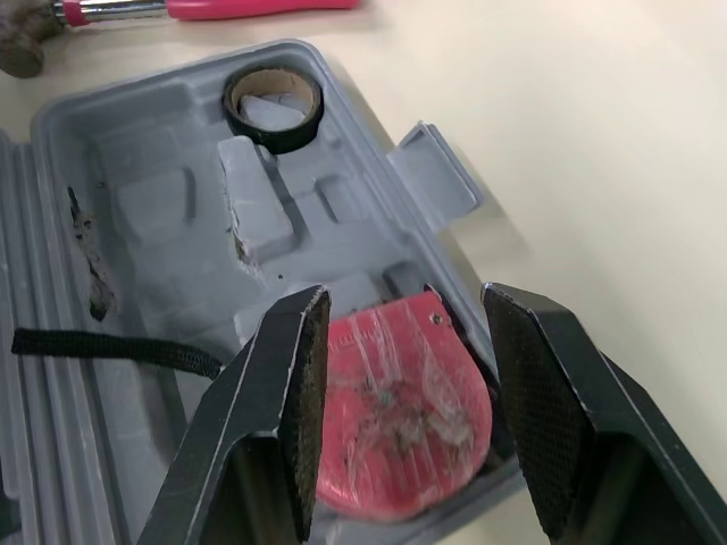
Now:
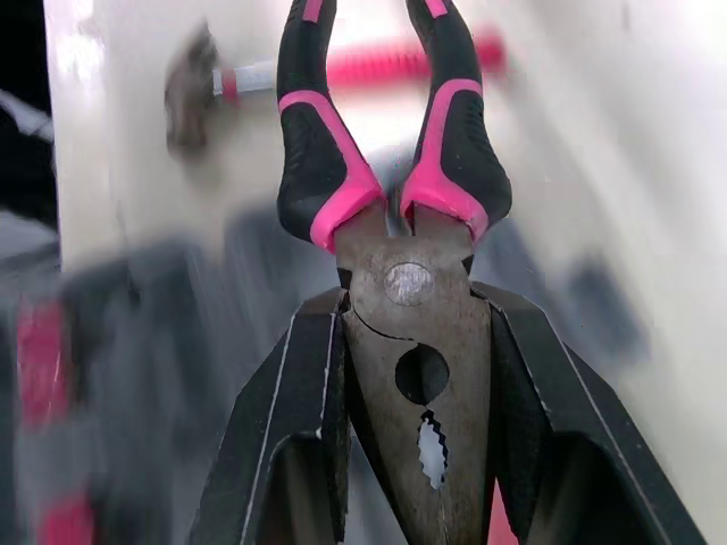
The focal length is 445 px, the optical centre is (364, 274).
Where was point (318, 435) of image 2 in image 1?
on the gripper
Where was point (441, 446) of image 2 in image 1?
moved
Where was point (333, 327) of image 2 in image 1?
on the gripper
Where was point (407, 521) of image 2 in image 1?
on the gripper
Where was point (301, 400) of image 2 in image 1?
on the gripper
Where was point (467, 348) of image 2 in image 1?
moved
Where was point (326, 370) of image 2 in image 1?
on the gripper
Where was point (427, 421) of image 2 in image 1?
moved
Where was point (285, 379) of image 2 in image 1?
on the gripper
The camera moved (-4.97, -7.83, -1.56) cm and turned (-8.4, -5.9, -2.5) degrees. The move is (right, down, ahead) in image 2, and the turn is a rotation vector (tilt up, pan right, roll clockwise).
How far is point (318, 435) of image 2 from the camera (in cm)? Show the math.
In image 1: it moves with the camera, so can't triangulate
Depth ~ 5.7 cm
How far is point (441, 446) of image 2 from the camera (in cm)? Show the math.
In image 1: it moved, so can't triangulate
Depth ~ 6.8 cm
